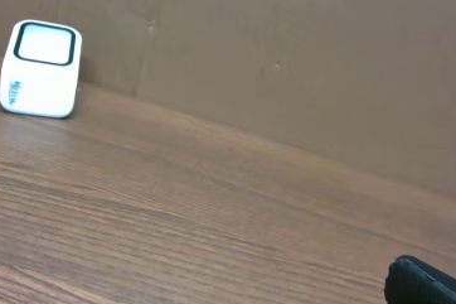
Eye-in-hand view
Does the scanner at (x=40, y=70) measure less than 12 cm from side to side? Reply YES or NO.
YES
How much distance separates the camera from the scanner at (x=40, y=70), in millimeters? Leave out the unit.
499
